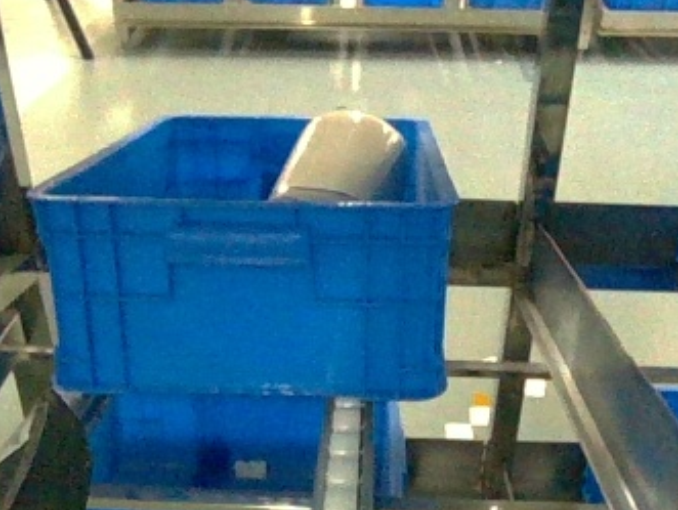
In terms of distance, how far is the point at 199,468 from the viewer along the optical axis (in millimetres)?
1230

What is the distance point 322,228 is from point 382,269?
0.179 ft

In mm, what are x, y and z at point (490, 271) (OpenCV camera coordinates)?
(186, 21, 1016)

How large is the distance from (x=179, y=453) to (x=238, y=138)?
0.499m

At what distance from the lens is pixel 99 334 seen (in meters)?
0.649

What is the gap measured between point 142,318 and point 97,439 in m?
0.602

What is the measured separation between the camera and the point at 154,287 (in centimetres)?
63.3

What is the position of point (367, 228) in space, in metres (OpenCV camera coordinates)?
(0.021, -0.019, 0.611)

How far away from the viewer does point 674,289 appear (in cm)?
99.6

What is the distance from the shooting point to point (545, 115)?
3.054ft

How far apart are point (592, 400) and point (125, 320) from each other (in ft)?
1.252

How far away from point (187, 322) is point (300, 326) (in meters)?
0.086

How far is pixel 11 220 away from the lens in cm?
100.9

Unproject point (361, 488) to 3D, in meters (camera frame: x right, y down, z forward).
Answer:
(0.016, 0.164, 0.580)

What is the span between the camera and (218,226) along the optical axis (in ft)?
2.006

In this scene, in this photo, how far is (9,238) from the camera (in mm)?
1017

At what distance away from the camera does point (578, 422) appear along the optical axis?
692mm

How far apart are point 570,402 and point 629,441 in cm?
14.9
